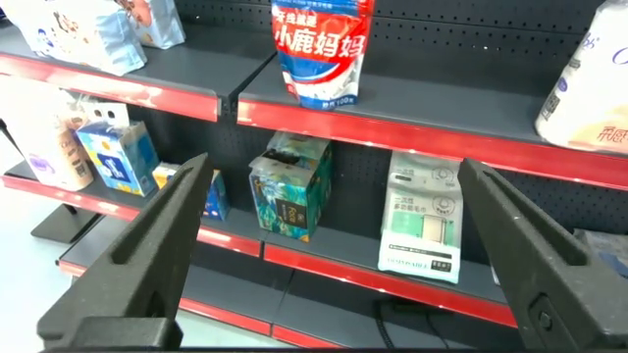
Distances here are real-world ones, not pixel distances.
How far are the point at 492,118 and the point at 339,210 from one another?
44.0 centimetres

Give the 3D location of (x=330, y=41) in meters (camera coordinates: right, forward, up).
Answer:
(0.020, 0.425, 0.184)

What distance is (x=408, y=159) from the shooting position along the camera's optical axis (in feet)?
2.512

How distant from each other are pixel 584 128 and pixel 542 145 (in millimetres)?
46

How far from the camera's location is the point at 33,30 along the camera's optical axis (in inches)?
22.36

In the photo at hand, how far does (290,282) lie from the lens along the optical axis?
1.041 m

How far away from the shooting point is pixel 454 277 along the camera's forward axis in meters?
0.681

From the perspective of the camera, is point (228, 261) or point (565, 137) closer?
point (565, 137)

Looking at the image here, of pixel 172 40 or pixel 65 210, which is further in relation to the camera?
pixel 65 210

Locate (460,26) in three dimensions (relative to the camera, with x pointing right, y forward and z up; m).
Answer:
(0.274, 0.609, 0.292)

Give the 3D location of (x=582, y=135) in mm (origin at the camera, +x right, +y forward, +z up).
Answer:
(330, 399, 57)

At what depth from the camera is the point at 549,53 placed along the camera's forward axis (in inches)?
23.20

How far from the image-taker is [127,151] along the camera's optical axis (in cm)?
76.6

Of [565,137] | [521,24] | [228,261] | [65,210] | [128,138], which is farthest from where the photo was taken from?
[65,210]

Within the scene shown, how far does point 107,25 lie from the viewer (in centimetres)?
50.5

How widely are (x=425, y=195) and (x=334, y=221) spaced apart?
225mm

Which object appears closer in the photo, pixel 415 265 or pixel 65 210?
pixel 415 265

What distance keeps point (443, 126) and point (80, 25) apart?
1.879ft

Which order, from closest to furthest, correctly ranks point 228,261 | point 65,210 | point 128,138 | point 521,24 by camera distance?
point 521,24
point 128,138
point 228,261
point 65,210

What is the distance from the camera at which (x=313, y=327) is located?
3.091ft

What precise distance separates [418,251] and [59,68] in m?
0.777

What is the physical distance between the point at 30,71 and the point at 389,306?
40.97 inches

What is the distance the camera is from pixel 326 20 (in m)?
0.417
